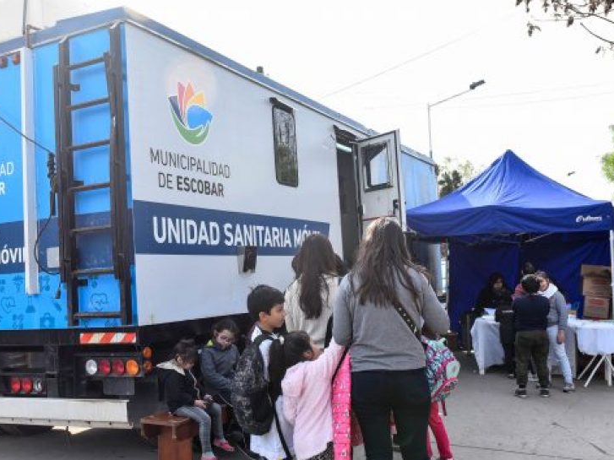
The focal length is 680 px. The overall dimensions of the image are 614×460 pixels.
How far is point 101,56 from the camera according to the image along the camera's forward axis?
4736 millimetres

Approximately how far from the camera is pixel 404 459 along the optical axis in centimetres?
348

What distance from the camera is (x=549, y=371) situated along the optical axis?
315 inches

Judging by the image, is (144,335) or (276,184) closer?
(144,335)

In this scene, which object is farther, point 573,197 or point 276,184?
point 573,197

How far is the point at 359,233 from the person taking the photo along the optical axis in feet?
29.1

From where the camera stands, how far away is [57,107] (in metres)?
4.87

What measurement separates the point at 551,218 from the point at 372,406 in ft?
20.4

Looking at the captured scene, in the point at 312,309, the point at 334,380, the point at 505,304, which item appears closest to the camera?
the point at 334,380

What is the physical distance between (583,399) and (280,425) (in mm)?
4894

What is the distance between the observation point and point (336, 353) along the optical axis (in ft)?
12.5

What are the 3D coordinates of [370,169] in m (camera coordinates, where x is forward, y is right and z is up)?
(8.69, 0.81, 0.78)

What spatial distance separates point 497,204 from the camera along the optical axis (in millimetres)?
9233

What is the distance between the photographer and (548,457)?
5.45 m

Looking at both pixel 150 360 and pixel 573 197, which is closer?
pixel 150 360

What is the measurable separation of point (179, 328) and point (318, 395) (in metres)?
1.65

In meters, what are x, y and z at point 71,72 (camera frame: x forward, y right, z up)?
(4.89, -1.73, 1.16)

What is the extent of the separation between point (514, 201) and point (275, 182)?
14.1ft

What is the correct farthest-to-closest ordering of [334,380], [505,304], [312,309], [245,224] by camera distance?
1. [505,304]
2. [245,224]
3. [312,309]
4. [334,380]

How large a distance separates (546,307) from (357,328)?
5021mm

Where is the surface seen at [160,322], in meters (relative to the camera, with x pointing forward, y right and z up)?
(4.73, -1.04, -0.66)

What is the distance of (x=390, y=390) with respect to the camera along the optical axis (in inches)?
131

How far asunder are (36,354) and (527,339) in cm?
530
